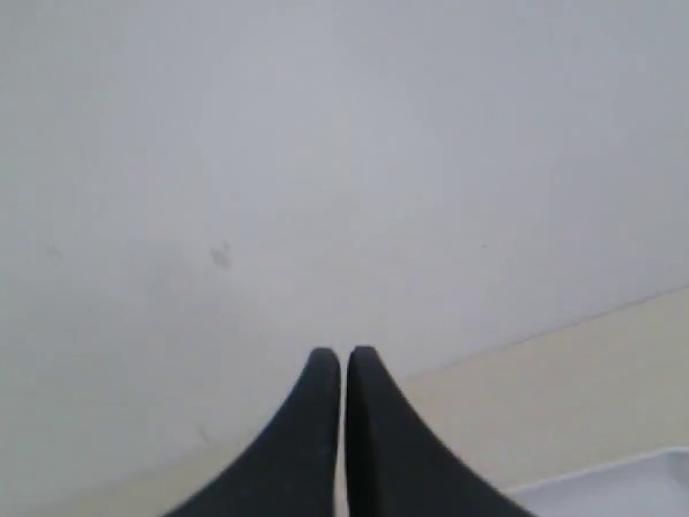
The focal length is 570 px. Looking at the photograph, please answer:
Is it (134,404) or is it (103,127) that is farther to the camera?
(134,404)

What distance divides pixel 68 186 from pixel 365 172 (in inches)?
13.98

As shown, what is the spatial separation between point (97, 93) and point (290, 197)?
0.801 ft

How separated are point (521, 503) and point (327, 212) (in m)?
0.36

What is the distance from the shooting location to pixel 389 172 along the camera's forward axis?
2.089 feet

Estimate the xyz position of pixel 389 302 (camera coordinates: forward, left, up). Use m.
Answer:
(0.693, -0.054, -0.053)

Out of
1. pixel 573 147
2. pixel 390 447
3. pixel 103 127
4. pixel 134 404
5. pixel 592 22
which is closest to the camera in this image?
pixel 390 447

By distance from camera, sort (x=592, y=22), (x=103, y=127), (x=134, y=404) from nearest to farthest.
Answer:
1. (x=592, y=22)
2. (x=103, y=127)
3. (x=134, y=404)

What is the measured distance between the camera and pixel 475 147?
0.61m

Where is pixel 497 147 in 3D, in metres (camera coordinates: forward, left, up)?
(0.612, -0.166, 0.120)

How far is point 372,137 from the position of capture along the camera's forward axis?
2.049 ft

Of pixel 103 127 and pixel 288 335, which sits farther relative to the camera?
pixel 288 335

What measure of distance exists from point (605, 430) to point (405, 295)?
0.869ft

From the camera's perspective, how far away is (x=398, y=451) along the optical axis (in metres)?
0.08

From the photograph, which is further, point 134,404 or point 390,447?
point 134,404

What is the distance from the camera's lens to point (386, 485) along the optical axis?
0.233ft

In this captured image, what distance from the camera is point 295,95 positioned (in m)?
0.62

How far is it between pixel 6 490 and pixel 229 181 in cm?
60.3

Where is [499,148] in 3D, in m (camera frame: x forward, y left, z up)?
(0.612, -0.168, 0.119)

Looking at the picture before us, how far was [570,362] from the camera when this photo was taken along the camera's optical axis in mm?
611

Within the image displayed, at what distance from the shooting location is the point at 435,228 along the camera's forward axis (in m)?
0.65

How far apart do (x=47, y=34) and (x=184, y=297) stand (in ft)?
1.10

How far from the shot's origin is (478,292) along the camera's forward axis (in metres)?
0.67
